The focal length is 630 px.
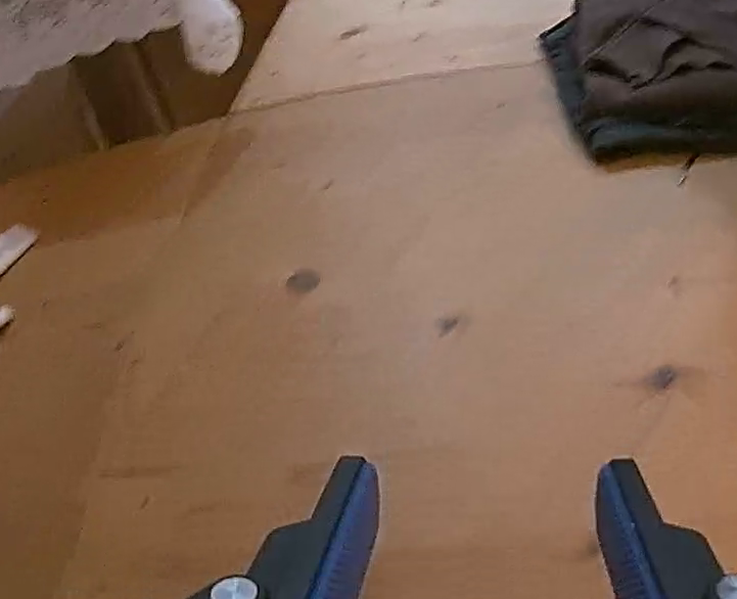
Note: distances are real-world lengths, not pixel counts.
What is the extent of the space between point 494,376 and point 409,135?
0.335 meters

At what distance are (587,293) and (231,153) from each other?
46.8 centimetres

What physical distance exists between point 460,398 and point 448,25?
632mm

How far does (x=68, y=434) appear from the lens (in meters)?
0.513

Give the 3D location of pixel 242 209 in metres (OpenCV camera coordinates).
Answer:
(-0.135, -0.095, 0.661)

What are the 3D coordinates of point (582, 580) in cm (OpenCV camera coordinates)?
(12.1, 16.7, 33.3)

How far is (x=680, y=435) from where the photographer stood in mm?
374

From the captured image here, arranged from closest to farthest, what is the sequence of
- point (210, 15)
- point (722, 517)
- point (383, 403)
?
1. point (722, 517)
2. point (383, 403)
3. point (210, 15)

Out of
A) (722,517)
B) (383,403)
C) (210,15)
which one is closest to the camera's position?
(722,517)

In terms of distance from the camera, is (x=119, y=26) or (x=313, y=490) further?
(x=119, y=26)

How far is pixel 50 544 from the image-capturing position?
0.443 meters

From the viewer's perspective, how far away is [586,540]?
1.142ft

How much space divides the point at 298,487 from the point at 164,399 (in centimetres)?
15.8

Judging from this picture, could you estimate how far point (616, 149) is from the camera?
579mm

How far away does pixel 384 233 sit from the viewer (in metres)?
0.579

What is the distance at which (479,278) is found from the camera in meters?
0.513

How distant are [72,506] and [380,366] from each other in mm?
285

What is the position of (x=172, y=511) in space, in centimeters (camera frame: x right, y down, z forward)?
(-15.1, 15.4, 43.8)

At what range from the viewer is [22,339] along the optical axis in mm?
619

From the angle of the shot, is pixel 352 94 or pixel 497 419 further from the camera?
pixel 352 94

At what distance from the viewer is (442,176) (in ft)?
2.024

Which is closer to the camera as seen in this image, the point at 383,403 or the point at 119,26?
the point at 383,403

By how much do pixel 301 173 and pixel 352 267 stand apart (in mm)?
172
